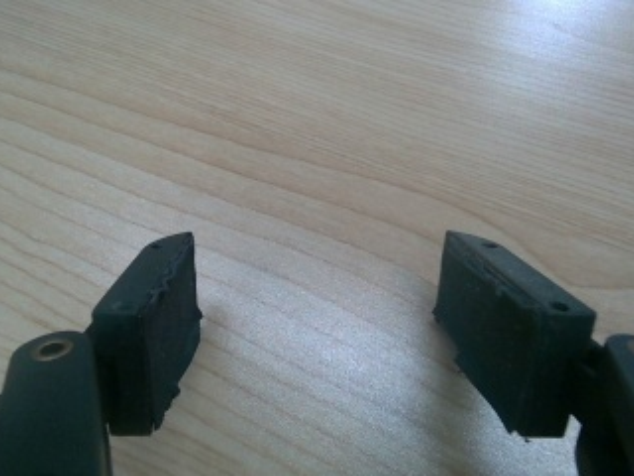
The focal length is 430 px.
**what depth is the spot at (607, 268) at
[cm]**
12.1 centimetres

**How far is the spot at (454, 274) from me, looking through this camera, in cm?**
8.9 centimetres

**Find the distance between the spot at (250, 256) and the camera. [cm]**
12.0 centimetres

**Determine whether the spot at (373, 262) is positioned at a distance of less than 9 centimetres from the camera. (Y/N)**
N

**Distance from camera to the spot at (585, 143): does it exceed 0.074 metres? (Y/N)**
Y

